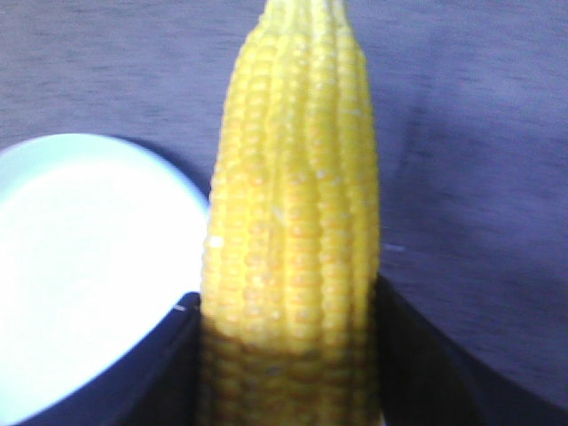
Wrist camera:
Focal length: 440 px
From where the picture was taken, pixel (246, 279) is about 0.098 m away.
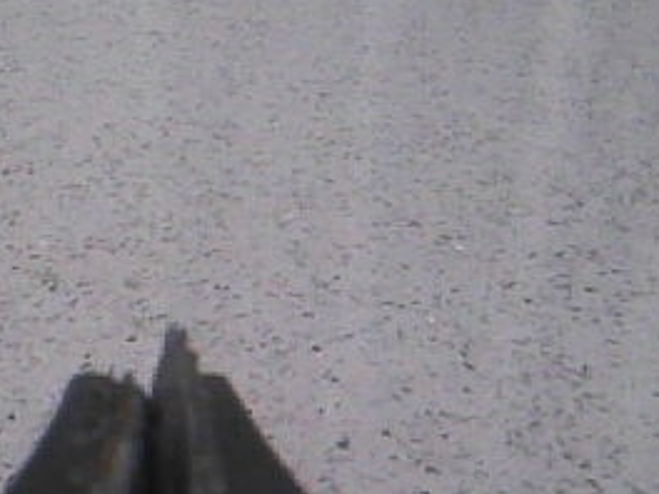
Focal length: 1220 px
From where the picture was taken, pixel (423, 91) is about 0.413 m away.
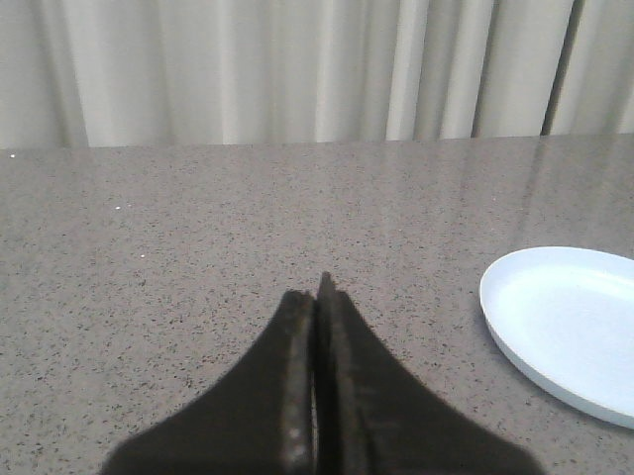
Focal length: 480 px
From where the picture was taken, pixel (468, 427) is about 0.064 m away.
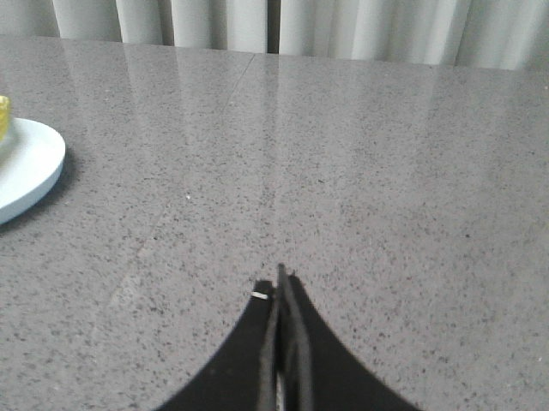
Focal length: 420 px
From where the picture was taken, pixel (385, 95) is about 0.551 m away.
